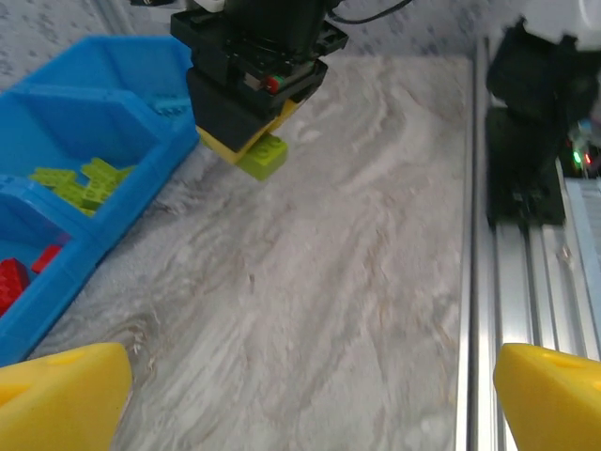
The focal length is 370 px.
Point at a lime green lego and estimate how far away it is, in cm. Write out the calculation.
Location: (266, 157)
Endpoints: (250, 174), (281, 140)
Size in pixels = sqrt((281 - 250)**2 + (174 - 140)**2) = 46 px
True size ~ 3.5 cm
Distance from the camera = focal length * true size / size in pixels = 370 * 3.5 / 46 = 28.2 cm
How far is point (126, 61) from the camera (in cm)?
57.8
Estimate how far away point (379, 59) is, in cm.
62.1
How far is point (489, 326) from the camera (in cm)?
31.5
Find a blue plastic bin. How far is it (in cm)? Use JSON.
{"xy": [109, 101], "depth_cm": 42.7}
